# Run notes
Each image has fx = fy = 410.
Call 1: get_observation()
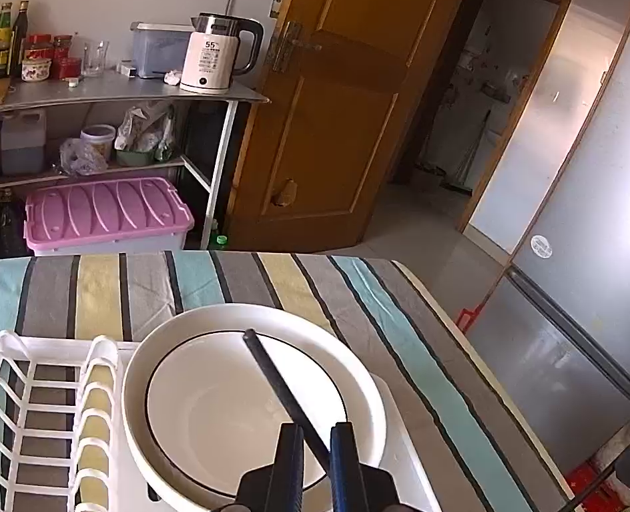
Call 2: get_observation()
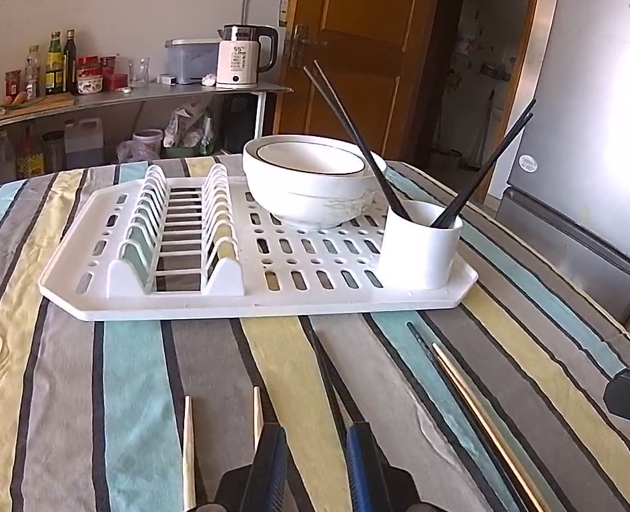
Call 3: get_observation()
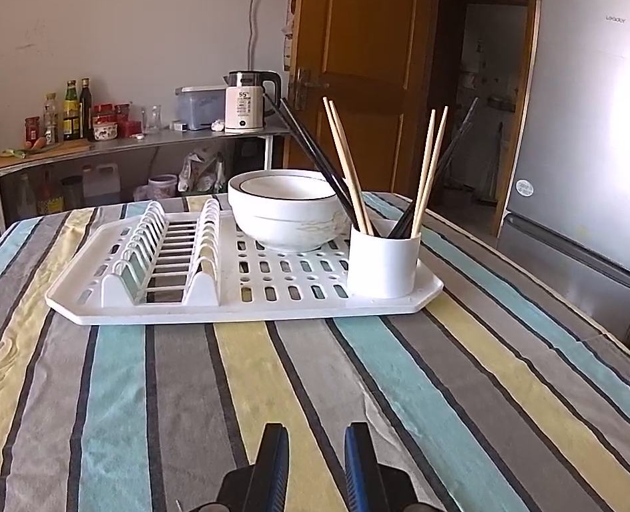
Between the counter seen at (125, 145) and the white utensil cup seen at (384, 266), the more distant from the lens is the counter.
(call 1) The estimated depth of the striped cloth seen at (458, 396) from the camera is 39.4 centimeters.
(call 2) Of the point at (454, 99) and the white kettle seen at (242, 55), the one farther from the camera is the point at (454, 99).
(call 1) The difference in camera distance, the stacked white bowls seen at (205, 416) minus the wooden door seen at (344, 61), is -121.2 centimeters.
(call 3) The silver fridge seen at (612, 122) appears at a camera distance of 82.4 centimeters.
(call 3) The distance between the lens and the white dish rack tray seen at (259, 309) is 36.2 centimeters.
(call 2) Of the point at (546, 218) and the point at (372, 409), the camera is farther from the point at (546, 218).
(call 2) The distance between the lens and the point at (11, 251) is 35.9 centimeters.
